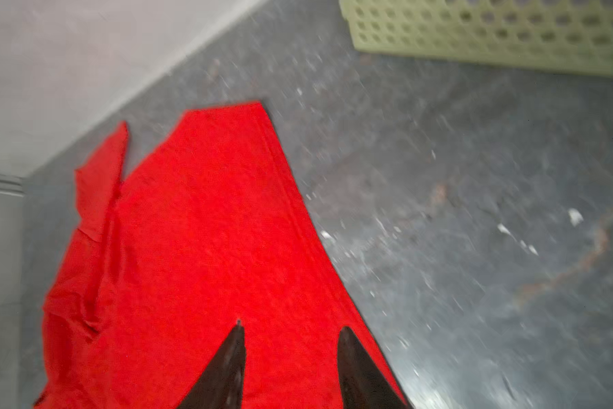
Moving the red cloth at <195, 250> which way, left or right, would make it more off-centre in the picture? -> Left
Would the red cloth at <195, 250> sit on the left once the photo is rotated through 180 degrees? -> No
